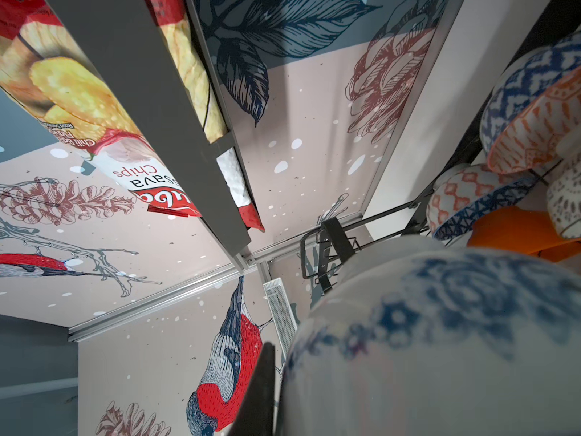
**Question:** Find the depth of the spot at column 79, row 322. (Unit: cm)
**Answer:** It's 71.0 centimetres away.

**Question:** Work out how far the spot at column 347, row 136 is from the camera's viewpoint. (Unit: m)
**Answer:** Roughly 0.507 metres.

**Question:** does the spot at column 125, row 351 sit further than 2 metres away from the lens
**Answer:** no

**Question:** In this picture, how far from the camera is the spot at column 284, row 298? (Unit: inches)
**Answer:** Close to 26.3 inches.

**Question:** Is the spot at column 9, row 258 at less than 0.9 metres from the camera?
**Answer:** yes

